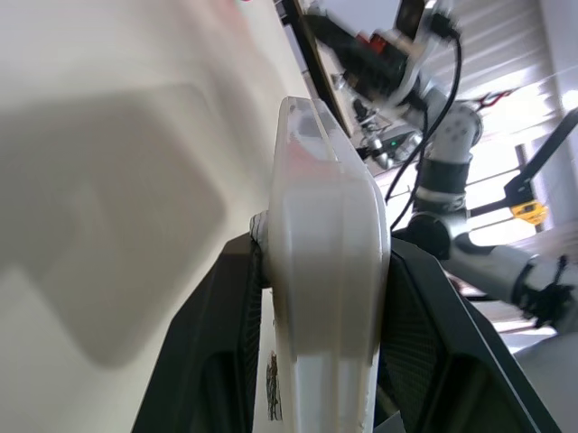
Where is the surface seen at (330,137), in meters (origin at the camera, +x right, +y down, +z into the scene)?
(0.014, -0.027, 0.118)

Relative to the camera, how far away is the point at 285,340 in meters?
0.085

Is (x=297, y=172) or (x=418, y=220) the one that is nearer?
(x=297, y=172)

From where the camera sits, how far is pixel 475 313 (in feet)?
0.213

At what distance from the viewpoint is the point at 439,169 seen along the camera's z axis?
0.422m

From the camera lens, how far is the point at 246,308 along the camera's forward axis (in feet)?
0.215

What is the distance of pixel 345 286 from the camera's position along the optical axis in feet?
0.248

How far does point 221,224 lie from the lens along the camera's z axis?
200 mm

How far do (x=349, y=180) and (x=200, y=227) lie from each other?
0.119 meters

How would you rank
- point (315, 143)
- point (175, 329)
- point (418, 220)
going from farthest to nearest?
point (418, 220) → point (315, 143) → point (175, 329)

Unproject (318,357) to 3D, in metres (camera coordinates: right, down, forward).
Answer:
(0.007, 0.034, 0.085)

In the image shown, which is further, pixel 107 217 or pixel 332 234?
pixel 107 217

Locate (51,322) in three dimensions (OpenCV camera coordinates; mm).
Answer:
(-68, 30, 101)

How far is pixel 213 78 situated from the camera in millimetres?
245

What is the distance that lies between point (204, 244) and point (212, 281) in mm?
110

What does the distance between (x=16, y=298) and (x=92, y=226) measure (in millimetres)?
34

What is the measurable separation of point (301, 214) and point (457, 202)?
415 mm

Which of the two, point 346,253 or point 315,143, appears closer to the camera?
point 346,253

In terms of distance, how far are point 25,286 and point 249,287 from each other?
7.1 cm

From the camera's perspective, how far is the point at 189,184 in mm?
181

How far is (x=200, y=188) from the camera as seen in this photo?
0.190 metres

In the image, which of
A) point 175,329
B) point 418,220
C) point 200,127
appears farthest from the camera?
point 418,220

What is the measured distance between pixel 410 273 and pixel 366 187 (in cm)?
2.0
